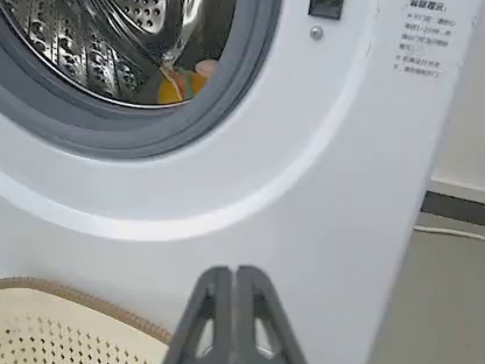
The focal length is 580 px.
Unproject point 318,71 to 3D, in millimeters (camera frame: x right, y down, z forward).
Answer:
(54, -80, 433)

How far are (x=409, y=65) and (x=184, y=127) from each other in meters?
0.193

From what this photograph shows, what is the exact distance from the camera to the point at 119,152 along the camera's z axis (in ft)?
1.750

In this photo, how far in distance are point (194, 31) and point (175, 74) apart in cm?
16.3

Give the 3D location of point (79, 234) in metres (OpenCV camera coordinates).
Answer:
(-0.167, 0.054, 0.578)

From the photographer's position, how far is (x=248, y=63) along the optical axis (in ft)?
1.464

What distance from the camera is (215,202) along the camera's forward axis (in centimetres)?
51.8

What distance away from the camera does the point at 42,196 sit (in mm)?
589

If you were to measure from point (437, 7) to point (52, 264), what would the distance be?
458 millimetres

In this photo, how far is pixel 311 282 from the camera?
0.511 meters

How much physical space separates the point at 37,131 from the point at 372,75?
324 millimetres

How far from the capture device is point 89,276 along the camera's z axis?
0.607 meters

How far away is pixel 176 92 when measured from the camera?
709mm

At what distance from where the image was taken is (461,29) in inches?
14.58

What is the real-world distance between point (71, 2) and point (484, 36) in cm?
60.0

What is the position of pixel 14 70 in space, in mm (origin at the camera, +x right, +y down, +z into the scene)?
(-225, -109, 570)

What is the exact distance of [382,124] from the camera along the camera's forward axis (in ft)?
1.363
